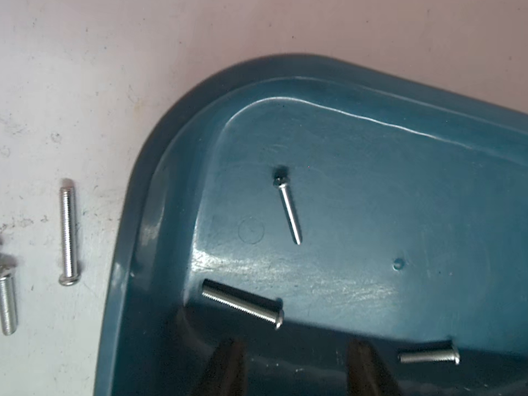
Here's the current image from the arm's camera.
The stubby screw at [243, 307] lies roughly 100 mm from the fingertips.
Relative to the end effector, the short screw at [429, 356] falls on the right.
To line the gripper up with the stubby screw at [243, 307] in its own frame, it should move 25 mm left and 63 mm down.
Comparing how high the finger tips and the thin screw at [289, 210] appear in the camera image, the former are lower.
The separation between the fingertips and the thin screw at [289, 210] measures 86 mm.
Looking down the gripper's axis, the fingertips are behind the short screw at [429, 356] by 73 mm.
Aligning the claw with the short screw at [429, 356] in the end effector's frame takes 76 mm right and 100 mm down.
